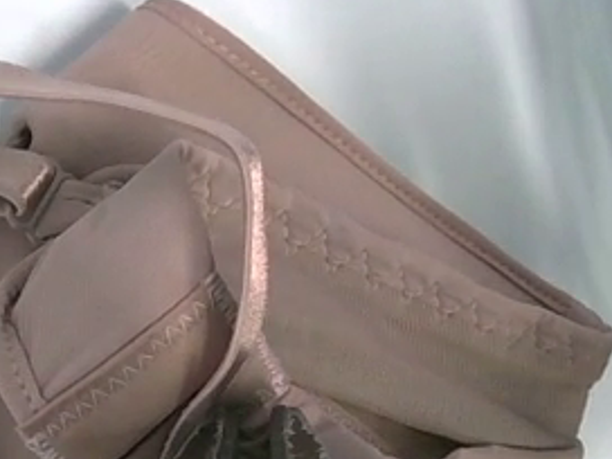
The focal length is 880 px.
What's the distance from my viewpoint to the spot at pixel (538,419)?
Answer: Depth: 174 mm.
Compute the depth of the spot at pixel (70,318) in camera coordinates.
Answer: It's 134 mm away.
is the spot at pixel (41,322) closer than 200 mm to the camera
Answer: yes
What's the distance from my viewpoint to the spot at pixel (356,383)?
Answer: Close to 156 mm.
Measure the straight-line distance from the spot at pixel (41,322) to the spot at pixel (320,221).
Answer: roughly 52 mm
how much deeper in the frame is the spot at pixel (462,68) than the spot at pixel (320,221)
Answer: The gap is 66 mm.
I want to know how far the spot at pixel (70,318) is from the spot at pixel (538,419).
Answer: About 95 mm apart.
What's the distance to the spot at pixel (469,82) from the camera position?
Answer: Around 227 mm.
